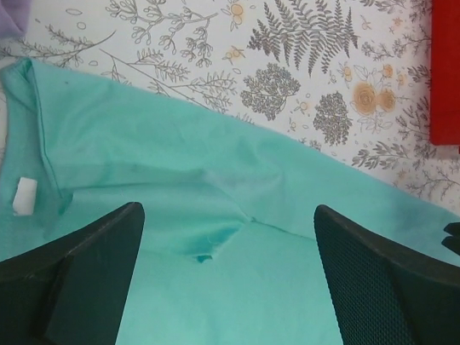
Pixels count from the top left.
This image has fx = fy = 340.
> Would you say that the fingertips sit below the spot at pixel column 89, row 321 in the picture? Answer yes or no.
No.
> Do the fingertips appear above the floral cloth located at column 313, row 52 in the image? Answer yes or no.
No.
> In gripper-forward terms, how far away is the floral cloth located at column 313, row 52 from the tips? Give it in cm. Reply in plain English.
Along the gripper's pointing direction, the floral cloth located at column 313, row 52 lies ahead of the fingertips by 25.9 centimeters.
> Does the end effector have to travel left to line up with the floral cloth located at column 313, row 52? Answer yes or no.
no
